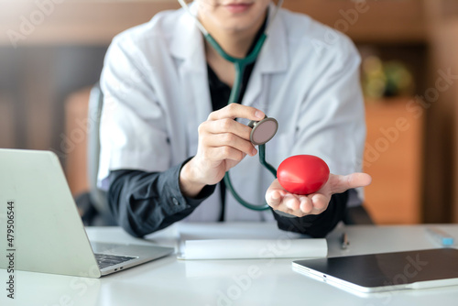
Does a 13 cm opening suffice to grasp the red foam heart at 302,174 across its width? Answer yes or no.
Yes
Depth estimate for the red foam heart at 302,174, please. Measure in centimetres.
124
